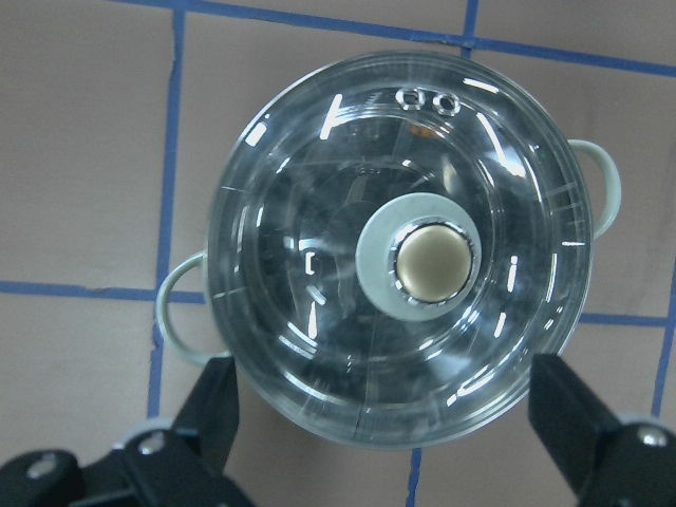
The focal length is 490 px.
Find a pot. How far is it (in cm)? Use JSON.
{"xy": [395, 256], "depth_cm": 24.1}
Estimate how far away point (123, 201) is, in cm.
40.4
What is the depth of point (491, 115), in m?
0.288
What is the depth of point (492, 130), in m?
0.290
